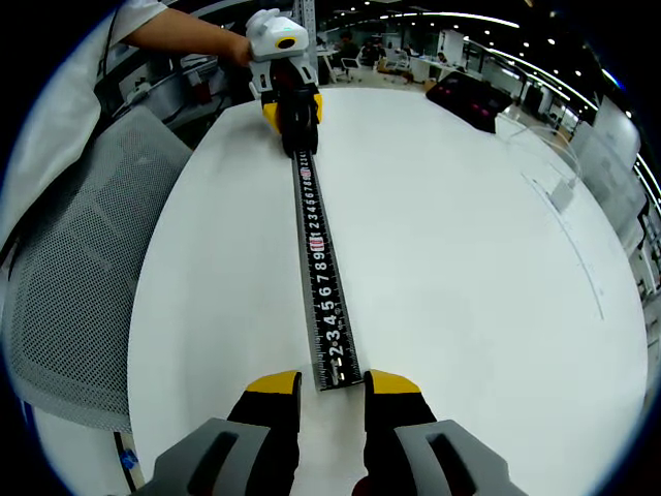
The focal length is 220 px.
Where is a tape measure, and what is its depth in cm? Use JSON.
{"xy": [336, 367], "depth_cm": 12.0}
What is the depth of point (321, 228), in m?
0.18
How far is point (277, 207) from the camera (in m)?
0.20
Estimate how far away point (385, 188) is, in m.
0.21
